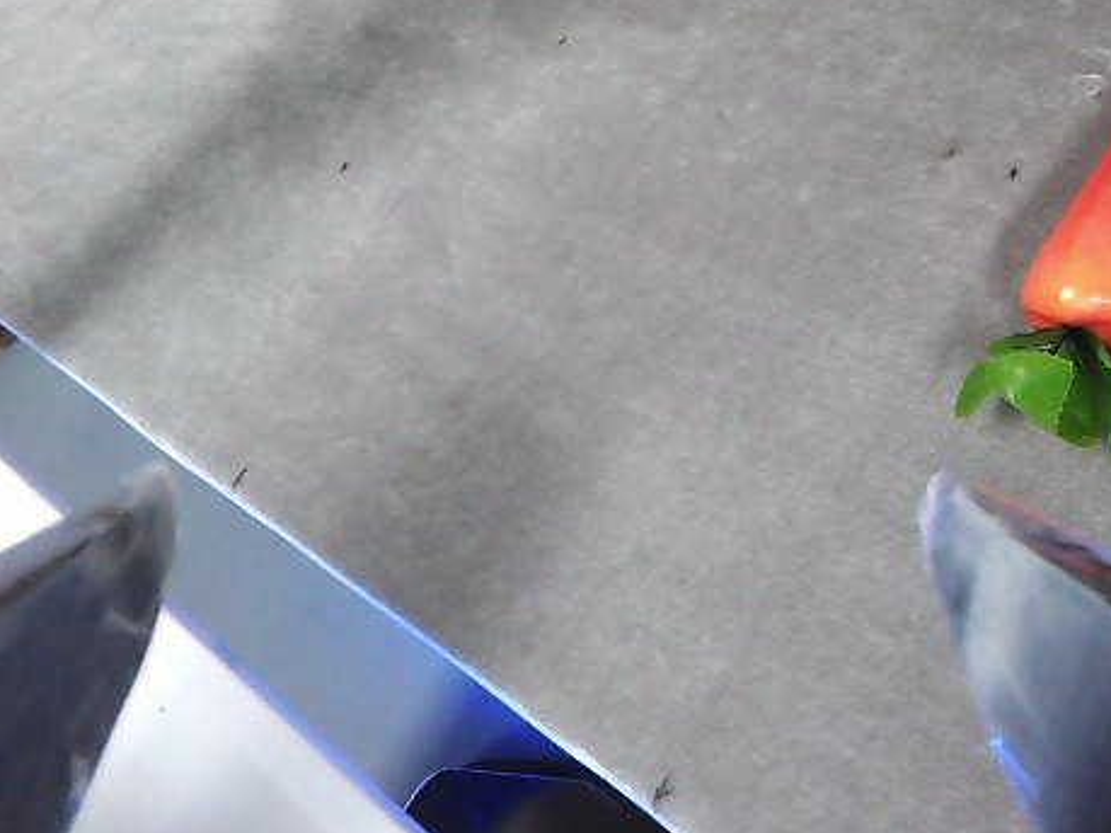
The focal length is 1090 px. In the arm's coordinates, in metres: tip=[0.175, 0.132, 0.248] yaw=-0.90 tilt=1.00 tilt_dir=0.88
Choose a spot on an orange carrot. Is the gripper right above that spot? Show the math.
Orange carrot: at (1097, 279)
Where the gripper would land: (804, 817)
Error right in the picture ≈ 0.112 m
Error up in the picture ≈ 0.137 m
Picture right, in the arm's axes = (cos(yaw), sin(yaw)) = (cos(-0.90), sin(-0.90)) = (0.622, -0.783)
Picture up, in the arm's axes = (-sin(yaw), cos(yaw)) = (0.783, 0.622)
Move = error right · picture right + error up · picture up = 0.112 · (0.622, -0.783) + 0.137 · (0.783, 0.622) = (0.177, -0.002) m
Goal = tip + move = (0.175, 0.132) + (0.177, -0.002) = (0.352, 0.130) m
Length of the move = √(0.177² + (-0.002)²) = 0.177 m
Lined up (within 0.02 m)? 0.177 ≥ 0.02, so no
